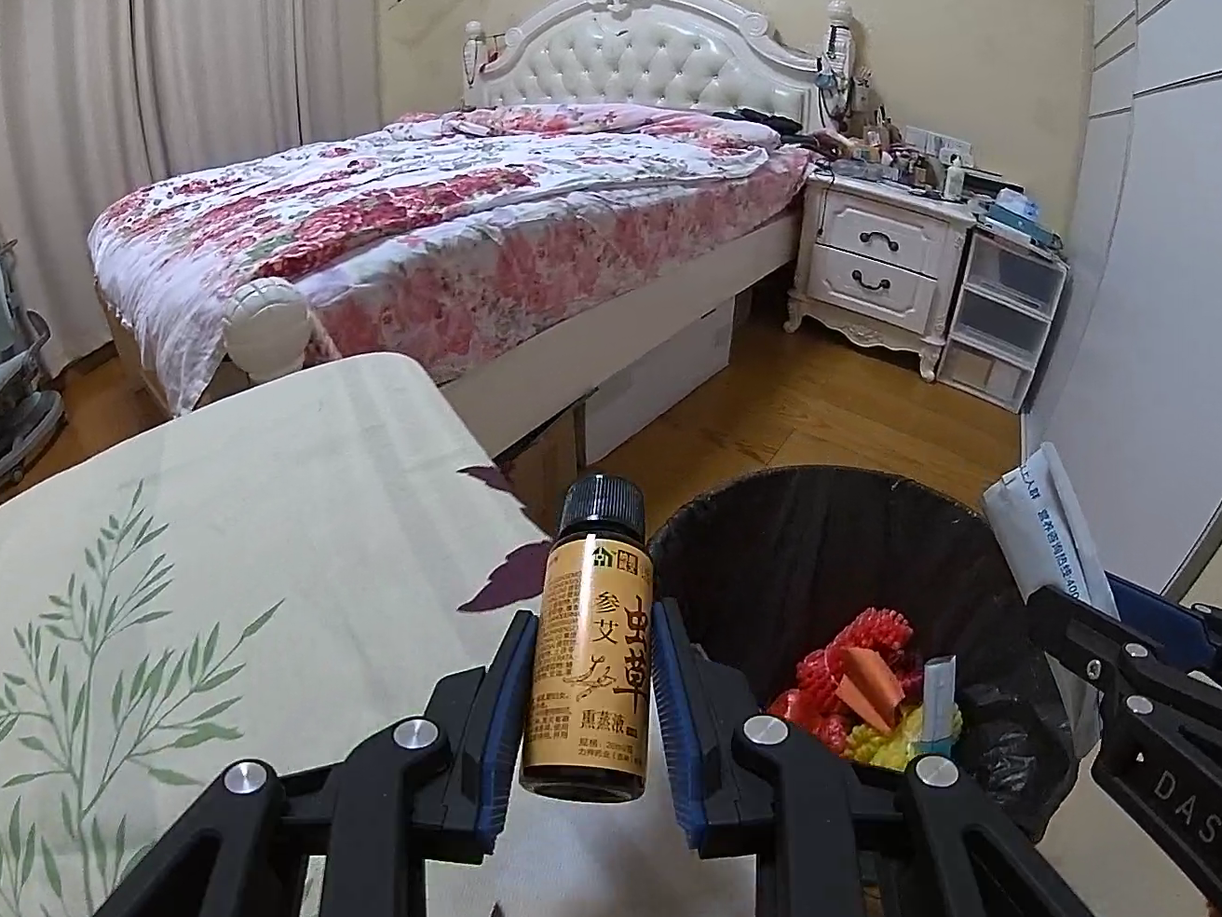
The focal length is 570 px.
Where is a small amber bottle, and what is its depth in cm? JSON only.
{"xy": [591, 665], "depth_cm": 10.0}
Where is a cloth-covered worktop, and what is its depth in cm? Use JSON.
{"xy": [149, 566], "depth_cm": 20.1}
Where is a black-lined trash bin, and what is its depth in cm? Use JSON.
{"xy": [773, 547], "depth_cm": 35.8}
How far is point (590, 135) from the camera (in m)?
1.439
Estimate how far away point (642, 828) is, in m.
0.138
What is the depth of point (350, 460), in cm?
25.9
